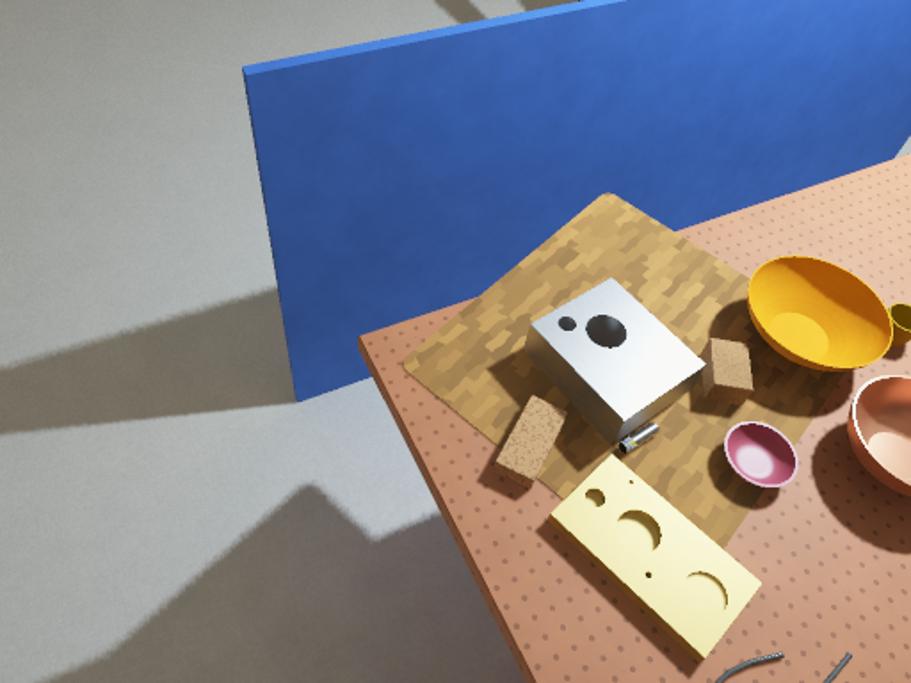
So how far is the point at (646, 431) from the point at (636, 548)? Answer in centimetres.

about 13.6cm

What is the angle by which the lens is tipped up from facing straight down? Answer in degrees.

about 37 deg

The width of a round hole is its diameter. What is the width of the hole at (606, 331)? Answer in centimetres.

about 4.8cm

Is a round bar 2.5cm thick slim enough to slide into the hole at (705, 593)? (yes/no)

yes

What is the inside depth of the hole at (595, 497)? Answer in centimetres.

about 1.1cm

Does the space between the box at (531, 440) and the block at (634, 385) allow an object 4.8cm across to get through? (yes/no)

no

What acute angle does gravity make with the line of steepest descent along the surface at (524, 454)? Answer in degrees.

about 90 deg

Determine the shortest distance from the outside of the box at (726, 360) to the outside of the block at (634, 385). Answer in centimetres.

about 1.6cm

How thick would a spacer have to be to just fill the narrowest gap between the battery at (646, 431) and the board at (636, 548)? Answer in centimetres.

about 1.9cm

